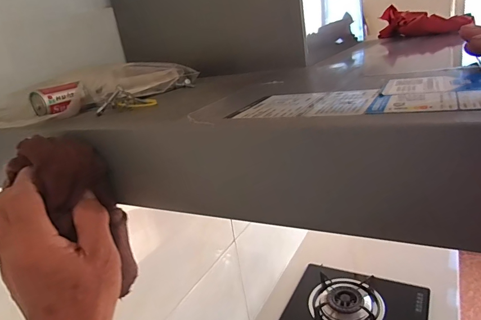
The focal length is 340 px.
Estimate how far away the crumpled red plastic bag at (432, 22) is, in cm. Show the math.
Opposite edges: (382, 20), (474, 20)
Actual size ≈ 18.1 cm
Apparent size = 474 - 382 = 92 px
Depth = focal length * actual size / apparent size = 340 * 18.1 / 92 = 66.9 cm
